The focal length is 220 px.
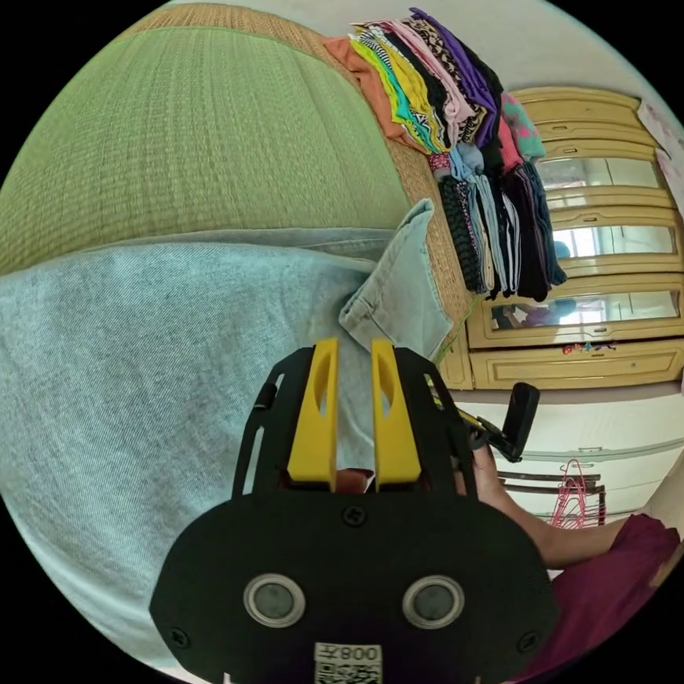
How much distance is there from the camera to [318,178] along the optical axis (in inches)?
13.95

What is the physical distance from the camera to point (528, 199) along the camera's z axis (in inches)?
29.31

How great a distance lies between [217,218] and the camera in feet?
0.745

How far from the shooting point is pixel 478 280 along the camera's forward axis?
109.9cm

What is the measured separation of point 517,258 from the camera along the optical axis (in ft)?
3.061

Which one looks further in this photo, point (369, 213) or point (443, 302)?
point (443, 302)

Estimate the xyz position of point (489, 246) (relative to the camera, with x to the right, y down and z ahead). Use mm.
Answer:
(814, -544, 1000)

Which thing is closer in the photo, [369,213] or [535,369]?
[369,213]

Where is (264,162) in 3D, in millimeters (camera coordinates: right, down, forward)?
(-125, -279, 269)

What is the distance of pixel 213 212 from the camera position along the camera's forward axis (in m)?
0.223

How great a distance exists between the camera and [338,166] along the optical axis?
401mm

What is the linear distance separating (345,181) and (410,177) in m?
0.542

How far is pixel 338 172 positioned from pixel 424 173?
828 millimetres

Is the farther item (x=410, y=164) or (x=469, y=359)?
(x=469, y=359)

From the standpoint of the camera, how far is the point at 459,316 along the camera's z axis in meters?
0.932

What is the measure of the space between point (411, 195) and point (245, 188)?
0.697m

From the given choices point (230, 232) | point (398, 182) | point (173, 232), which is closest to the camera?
point (173, 232)

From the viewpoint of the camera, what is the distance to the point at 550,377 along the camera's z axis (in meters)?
1.599

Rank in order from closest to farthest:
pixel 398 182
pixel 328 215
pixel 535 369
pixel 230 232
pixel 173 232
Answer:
1. pixel 173 232
2. pixel 230 232
3. pixel 328 215
4. pixel 398 182
5. pixel 535 369

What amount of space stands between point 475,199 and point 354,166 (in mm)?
899

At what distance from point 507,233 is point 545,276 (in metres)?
0.319

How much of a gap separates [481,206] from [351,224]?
1.023 metres

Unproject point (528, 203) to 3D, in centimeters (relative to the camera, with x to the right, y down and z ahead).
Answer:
(95.6, -73.8, 75.1)
